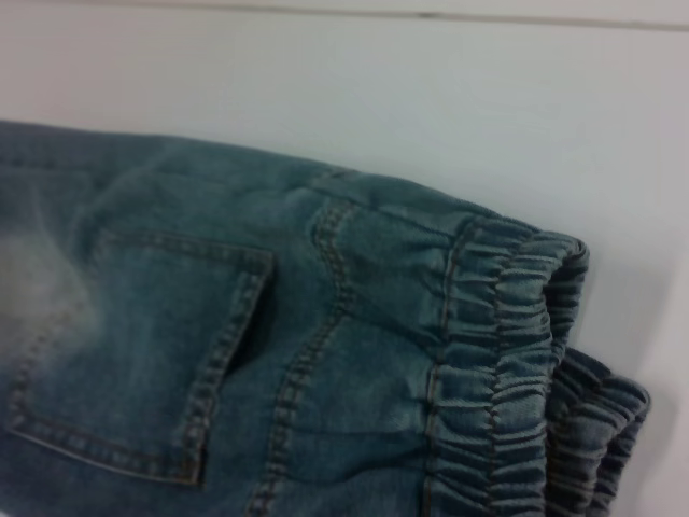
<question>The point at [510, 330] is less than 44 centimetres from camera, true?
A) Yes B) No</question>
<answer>A</answer>
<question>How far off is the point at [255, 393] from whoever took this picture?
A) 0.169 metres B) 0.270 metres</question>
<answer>B</answer>
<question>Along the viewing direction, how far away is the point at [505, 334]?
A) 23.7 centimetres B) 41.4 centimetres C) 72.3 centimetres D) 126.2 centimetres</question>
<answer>A</answer>
